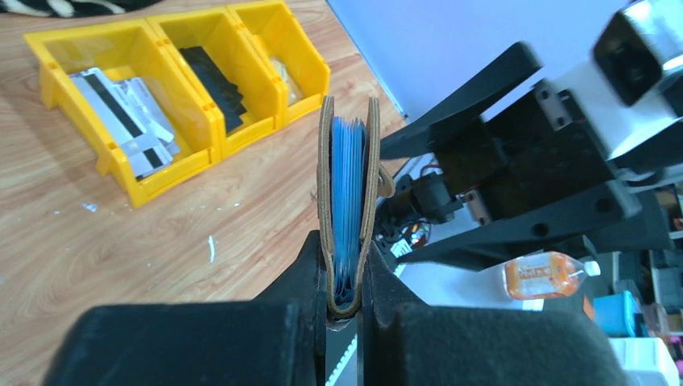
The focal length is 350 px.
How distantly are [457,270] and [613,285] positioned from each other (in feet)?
14.785

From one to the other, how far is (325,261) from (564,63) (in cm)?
77.2

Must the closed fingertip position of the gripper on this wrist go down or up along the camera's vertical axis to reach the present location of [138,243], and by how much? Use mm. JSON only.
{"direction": "down", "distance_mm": 34}

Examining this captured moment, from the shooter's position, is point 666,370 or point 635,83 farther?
point 666,370

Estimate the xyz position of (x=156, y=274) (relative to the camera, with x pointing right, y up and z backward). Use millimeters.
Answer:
(-217, -89, -391)

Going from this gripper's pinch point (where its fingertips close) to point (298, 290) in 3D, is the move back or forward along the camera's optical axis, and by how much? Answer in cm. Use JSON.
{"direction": "back", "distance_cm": 6.5}

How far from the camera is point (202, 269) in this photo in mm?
425

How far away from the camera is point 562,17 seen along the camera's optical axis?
2.109 ft

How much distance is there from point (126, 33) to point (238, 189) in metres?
0.223

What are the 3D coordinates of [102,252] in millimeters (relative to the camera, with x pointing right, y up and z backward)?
(-260, -60, -365)

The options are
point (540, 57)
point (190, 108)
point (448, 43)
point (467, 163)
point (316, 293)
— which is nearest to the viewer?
point (316, 293)

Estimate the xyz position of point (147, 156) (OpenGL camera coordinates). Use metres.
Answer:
(-0.235, 0.047, -0.407)

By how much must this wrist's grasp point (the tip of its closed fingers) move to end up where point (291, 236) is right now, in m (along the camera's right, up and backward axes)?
(-0.084, -0.042, -0.373)

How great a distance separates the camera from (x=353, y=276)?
104mm

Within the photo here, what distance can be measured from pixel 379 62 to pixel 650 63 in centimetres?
76.6

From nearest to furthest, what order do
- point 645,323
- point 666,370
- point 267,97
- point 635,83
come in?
point 635,83
point 267,97
point 666,370
point 645,323

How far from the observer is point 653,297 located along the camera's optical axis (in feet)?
12.519

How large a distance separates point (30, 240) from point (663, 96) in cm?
50.1

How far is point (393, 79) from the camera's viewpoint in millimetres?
883

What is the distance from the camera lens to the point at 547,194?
21.1cm

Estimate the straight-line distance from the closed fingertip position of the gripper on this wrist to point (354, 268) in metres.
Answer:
0.042

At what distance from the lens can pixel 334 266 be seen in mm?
107

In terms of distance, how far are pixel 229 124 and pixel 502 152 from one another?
37.6 cm

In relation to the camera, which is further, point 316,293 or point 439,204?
point 439,204

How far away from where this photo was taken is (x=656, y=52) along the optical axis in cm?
16.0

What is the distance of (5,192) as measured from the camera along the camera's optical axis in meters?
0.331

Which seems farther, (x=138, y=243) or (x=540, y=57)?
(x=540, y=57)
